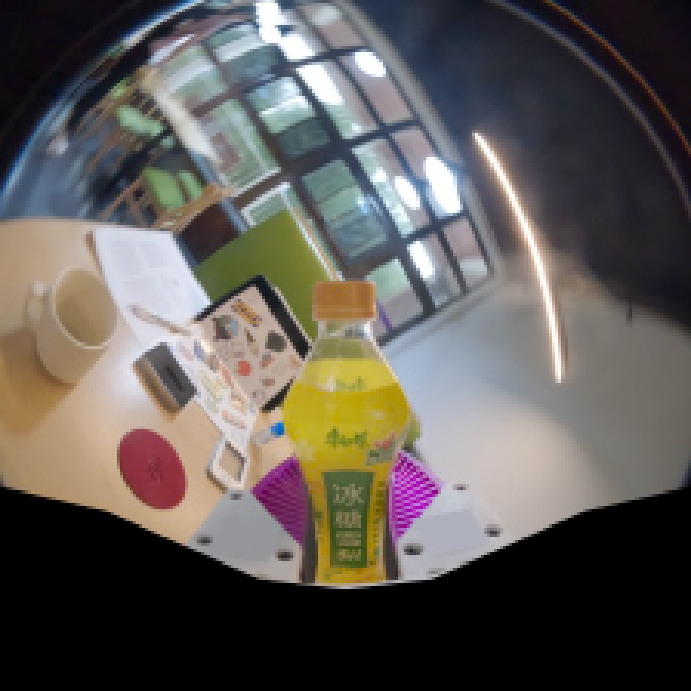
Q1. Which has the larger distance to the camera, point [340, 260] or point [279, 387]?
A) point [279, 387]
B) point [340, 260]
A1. B

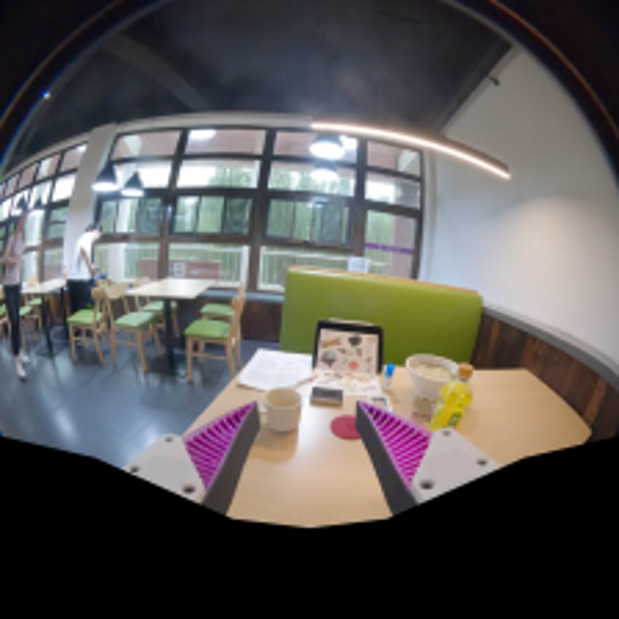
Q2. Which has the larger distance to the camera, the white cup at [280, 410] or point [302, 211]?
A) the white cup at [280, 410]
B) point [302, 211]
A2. B

